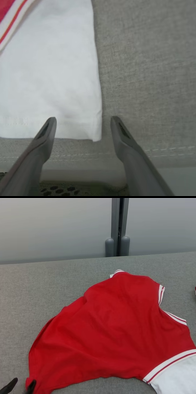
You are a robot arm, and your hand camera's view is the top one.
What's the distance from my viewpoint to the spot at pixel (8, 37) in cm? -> 12 cm
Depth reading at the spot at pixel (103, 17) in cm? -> 10 cm
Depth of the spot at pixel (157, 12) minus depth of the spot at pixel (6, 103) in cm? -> -4 cm
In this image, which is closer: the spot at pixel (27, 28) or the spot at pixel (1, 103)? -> the spot at pixel (27, 28)
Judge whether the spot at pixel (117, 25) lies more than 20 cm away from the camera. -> no
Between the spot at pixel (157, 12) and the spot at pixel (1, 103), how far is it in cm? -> 16 cm
